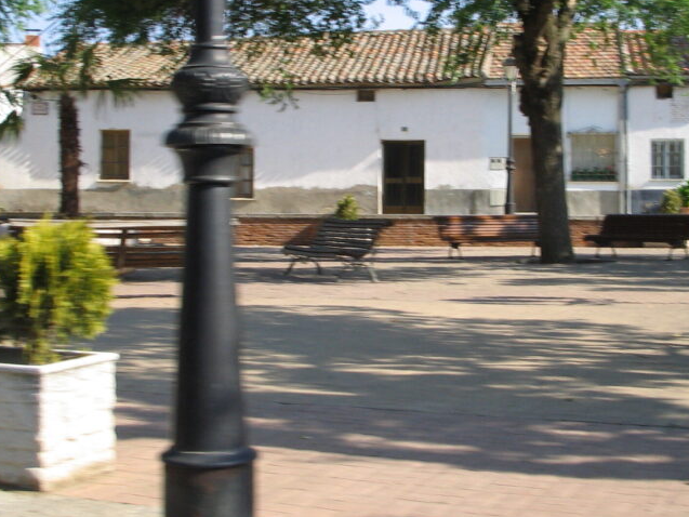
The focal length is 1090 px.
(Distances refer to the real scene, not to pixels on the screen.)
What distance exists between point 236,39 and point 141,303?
585 cm

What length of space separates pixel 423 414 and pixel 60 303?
2562 mm

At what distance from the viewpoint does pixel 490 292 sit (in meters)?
14.4

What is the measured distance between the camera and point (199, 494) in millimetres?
4358

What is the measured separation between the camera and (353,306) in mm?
12961

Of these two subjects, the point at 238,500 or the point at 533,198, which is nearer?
the point at 238,500

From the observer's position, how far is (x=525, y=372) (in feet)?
27.9

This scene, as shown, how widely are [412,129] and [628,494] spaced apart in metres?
27.2

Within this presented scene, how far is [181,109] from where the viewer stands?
441cm

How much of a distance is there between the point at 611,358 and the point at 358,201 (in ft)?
78.9

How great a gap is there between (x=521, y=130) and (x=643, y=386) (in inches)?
968

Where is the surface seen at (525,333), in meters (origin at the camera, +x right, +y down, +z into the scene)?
(1.75, 0.73, 10.54)

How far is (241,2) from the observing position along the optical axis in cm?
1678

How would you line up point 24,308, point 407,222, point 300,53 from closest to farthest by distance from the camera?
point 24,308 < point 407,222 < point 300,53

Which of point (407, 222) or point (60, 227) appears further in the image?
point (407, 222)

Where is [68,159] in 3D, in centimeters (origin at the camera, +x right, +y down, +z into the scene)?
(-598, -215, 2384)

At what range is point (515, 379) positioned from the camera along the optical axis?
824 centimetres

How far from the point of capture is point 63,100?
2285 centimetres

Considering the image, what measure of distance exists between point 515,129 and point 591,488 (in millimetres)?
26947

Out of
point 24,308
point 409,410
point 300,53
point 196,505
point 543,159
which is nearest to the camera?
point 196,505

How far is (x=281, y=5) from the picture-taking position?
16.5 m

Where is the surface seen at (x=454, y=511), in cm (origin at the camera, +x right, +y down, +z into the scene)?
(51, 117, 512)
